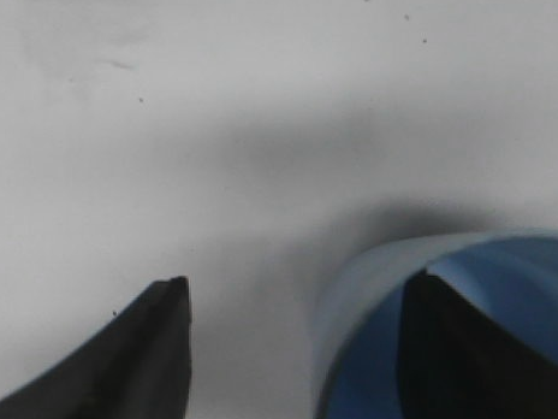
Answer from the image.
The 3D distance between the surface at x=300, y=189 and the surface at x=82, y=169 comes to 6.5 centimetres.
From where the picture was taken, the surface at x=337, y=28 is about 18.0 centimetres away.
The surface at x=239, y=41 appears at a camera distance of 17.9 centimetres.
